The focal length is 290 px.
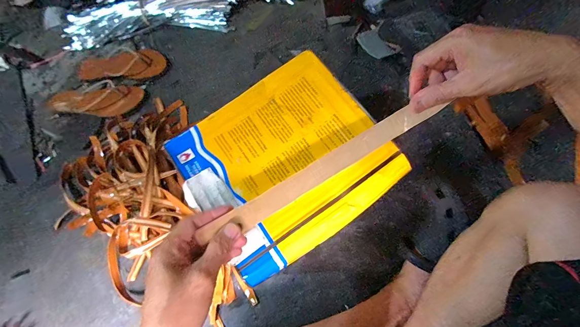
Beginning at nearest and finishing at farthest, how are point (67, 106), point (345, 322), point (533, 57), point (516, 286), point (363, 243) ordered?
point (533, 57), point (516, 286), point (345, 322), point (363, 243), point (67, 106)

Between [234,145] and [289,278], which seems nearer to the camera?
[234,145]

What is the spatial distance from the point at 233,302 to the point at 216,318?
43 millimetres

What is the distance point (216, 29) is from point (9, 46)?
0.63 m

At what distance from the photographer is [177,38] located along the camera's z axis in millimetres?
803

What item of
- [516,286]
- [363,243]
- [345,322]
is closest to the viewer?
[516,286]

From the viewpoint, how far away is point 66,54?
84.0 centimetres

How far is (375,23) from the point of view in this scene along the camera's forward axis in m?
0.78

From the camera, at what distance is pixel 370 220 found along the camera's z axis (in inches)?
21.55

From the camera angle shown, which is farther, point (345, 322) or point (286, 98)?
point (345, 322)

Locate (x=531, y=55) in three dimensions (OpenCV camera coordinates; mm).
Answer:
(228, -102, 271)

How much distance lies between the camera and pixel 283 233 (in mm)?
365

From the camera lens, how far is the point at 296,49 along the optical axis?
2.552ft

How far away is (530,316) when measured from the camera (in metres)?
0.36

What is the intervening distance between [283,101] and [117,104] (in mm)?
530

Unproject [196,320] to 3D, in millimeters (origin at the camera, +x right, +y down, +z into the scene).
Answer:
(-82, 138, 253)

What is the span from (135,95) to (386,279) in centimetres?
73.0

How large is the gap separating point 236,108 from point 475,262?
1.339 feet

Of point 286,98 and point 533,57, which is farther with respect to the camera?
point 286,98

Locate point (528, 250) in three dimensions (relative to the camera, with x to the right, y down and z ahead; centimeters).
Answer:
(30.9, 11.2, 37.1)

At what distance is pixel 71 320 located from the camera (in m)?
0.57

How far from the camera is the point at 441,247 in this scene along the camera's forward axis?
470 millimetres

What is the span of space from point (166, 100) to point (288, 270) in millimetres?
535
